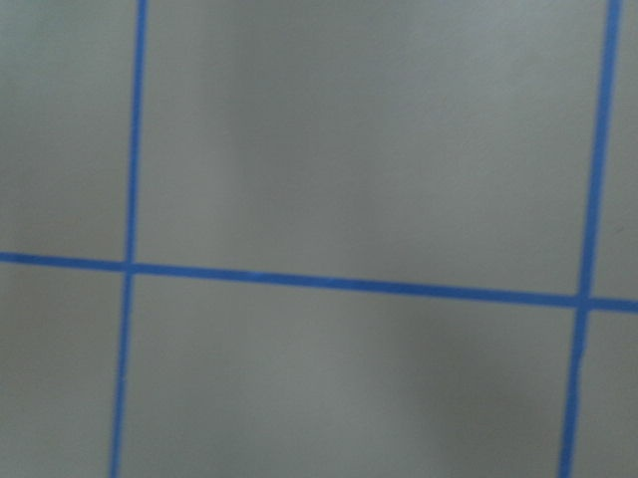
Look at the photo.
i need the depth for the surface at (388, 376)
About 37.0 cm from the camera.
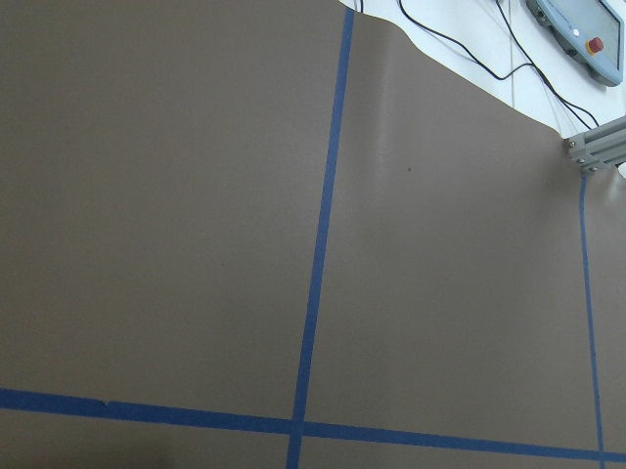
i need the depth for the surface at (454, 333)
About 43.6 cm from the camera.
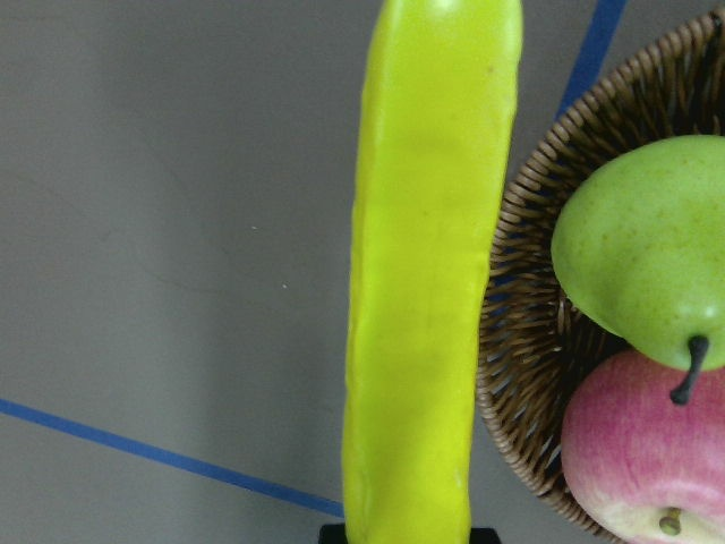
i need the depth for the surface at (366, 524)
About 13.4 cm from the camera.
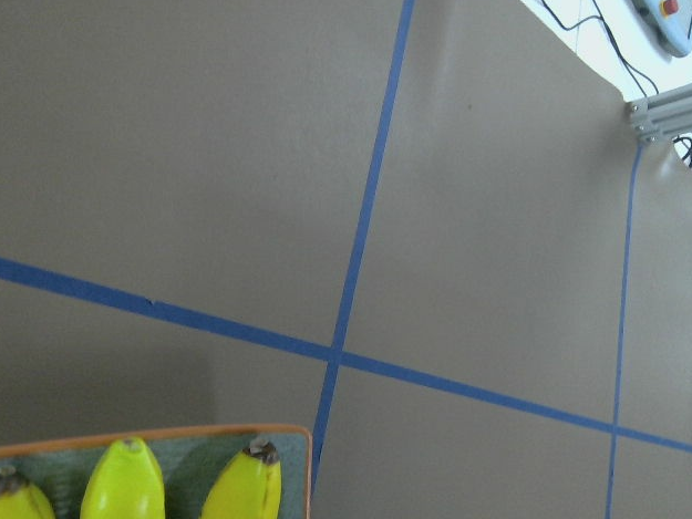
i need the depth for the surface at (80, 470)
About 21.8 cm from the camera.
